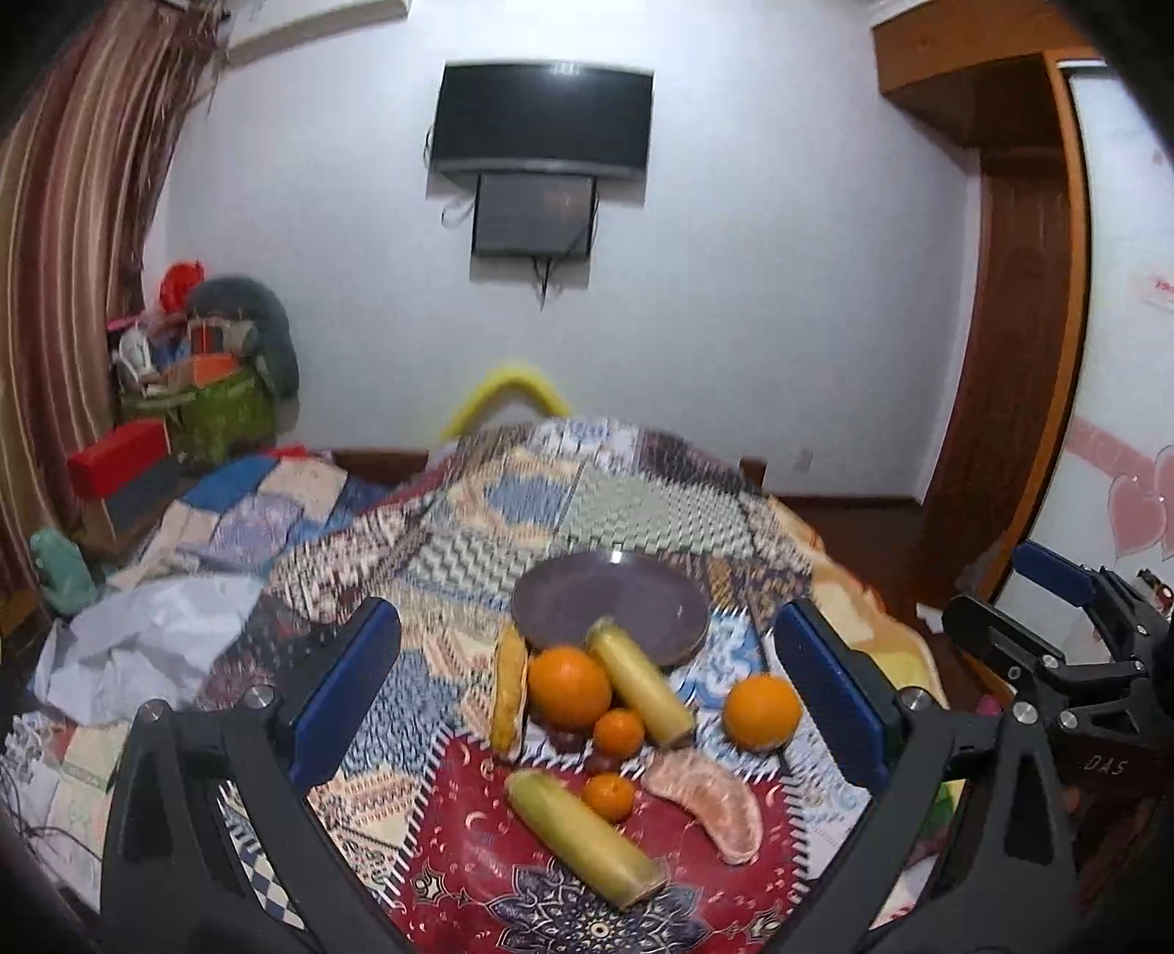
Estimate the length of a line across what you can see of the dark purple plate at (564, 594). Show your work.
True span ~ 19.4 cm
Edges: (513, 590), (708, 617)
Span in pixels = sqrt((708 - 513)**2 + (617 - 590)**2) = 197 px
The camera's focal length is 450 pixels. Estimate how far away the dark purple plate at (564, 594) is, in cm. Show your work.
Distance from the camera = focal length * true span / span in pixels = 450 * 19.4 / 197 = 44.3 cm
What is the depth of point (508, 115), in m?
1.12
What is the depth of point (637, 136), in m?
1.19
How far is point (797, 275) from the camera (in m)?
1.49
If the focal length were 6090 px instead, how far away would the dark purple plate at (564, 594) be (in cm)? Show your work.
Distance from the camera = focal length * true span / span in pixels = 6090 * 19.4 / 197 = 599.7 cm
